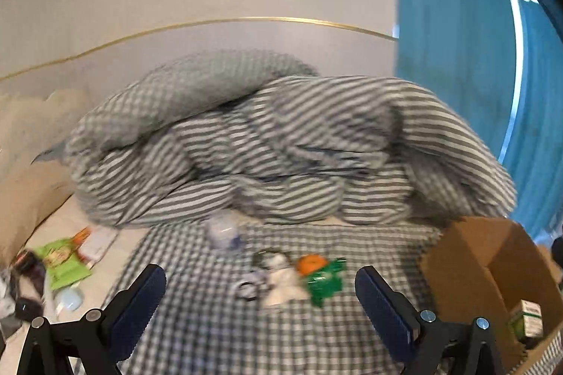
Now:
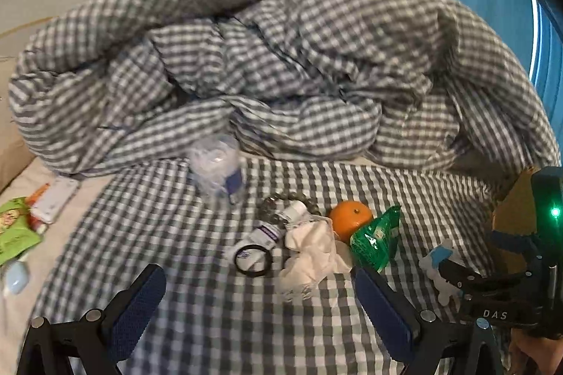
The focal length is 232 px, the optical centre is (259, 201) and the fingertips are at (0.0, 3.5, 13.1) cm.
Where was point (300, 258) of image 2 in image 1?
[276, 290]
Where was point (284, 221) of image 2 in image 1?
[267, 267]
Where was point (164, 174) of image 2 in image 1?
[187, 232]
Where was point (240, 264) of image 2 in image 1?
[240, 293]
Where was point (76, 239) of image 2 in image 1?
[126, 275]
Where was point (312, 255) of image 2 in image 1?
[284, 288]
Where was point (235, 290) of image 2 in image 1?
[236, 309]
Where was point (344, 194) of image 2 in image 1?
[313, 247]
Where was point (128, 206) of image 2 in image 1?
[163, 254]
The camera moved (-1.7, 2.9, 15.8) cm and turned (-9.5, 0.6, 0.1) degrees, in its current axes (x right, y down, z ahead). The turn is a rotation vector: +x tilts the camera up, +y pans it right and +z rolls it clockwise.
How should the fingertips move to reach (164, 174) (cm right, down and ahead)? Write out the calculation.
Match in image 1: (187, 232)
Lens distortion: too large to triangulate
Estimated depth ≈ 33.7 cm
Right of the camera ≈ -14.9 cm
Down from the camera ≈ -4.2 cm
From the fingertips = (right, down, depth) - fingertips = (-14.9, -4.2, 33.7) - (0.0, 3.5, 13.1) = (-14.9, -7.7, 20.6) cm
Would the fingertips close on that exact spot? no
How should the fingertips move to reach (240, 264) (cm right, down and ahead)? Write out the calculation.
Match in image 1: (240, 293)
Lens distortion: too large to triangulate
Estimated depth ≈ 23.8 cm
Right of the camera ≈ -2.1 cm
Down from the camera ≈ 6.7 cm
From the fingertips = (right, down, depth) - fingertips = (-2.1, 6.7, 23.8) - (0.0, 3.5, 13.1) = (-2.1, 3.2, 10.7) cm
Would the fingertips close on that exact spot? no
